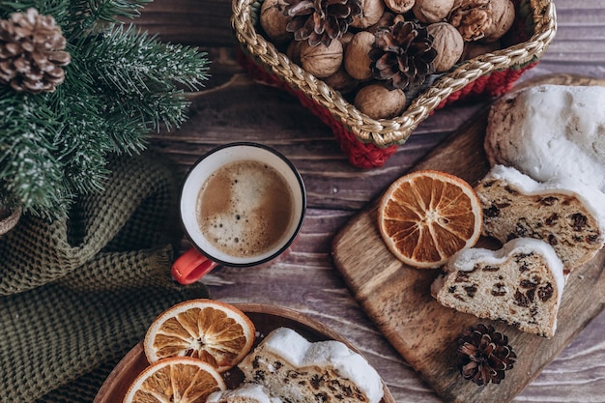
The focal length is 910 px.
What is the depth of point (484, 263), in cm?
60.1
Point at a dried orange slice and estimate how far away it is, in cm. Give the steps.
Pixel: (201, 333)
Edges: (145, 334), (254, 332)
Apparent span = √((254 - 145)² + (334 - 332)²) = 109 px
Physical span ≈ 7.2 cm
Depth = focal length · physical span / apparent span = 910 · 7.2 / 109 = 60.1 cm
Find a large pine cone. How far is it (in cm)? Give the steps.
Pixel: (402, 55)
Edges: (387, 86), (417, 23)
Apparent span = √((417 - 387)² + (86 - 23)²) = 70 px
Physical span ≈ 4.3 cm
Depth = focal length · physical span / apparent span = 910 · 4.3 / 70 = 55.9 cm
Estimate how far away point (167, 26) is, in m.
0.649
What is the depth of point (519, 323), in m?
0.619
